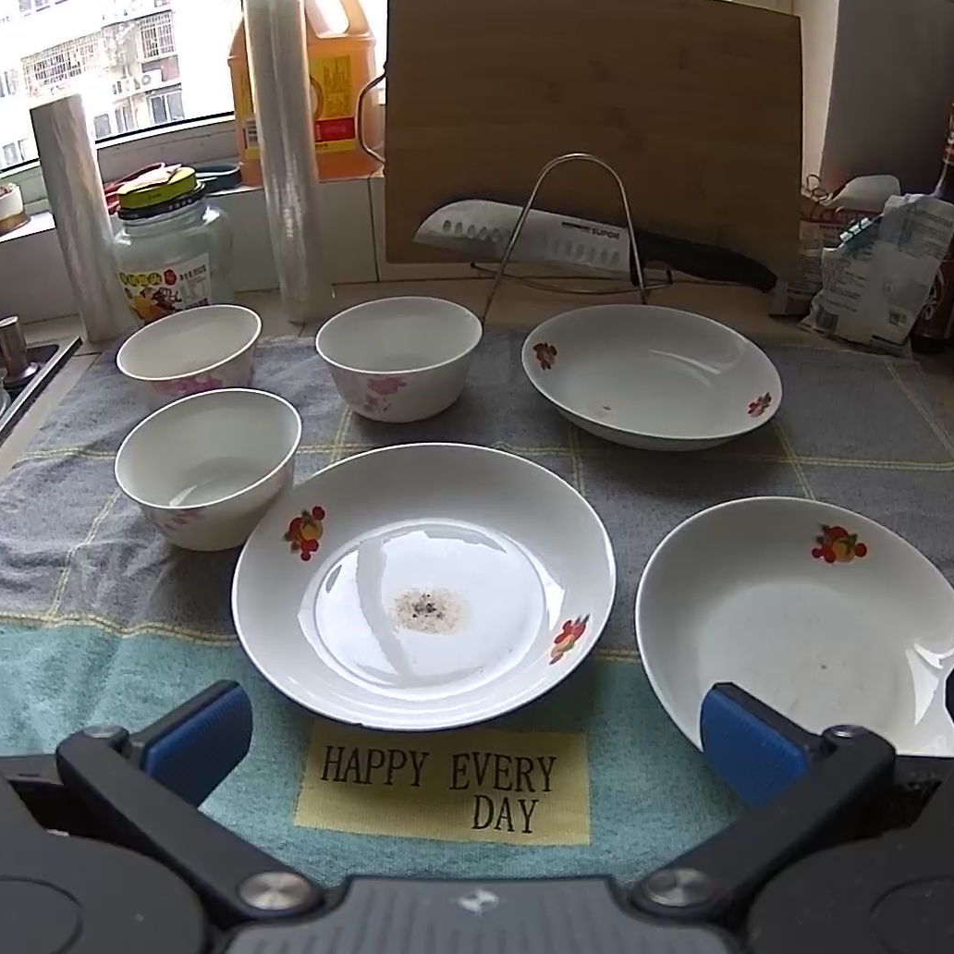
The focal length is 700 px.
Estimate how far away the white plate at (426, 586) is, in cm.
32.7
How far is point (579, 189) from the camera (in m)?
0.505
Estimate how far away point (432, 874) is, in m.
0.243
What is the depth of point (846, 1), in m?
0.433
